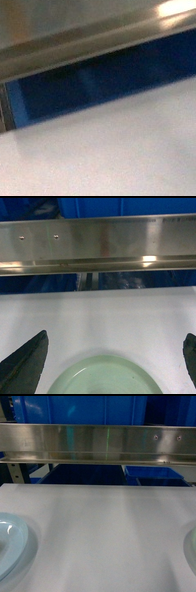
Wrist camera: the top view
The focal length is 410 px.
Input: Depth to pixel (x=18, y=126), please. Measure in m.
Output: 0.464
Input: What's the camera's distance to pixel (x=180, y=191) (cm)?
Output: 34.2
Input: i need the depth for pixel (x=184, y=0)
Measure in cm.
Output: 37.2
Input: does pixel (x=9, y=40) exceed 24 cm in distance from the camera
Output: Yes.
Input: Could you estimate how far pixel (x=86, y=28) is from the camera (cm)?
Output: 36.1
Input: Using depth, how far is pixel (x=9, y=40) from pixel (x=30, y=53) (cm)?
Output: 3.8
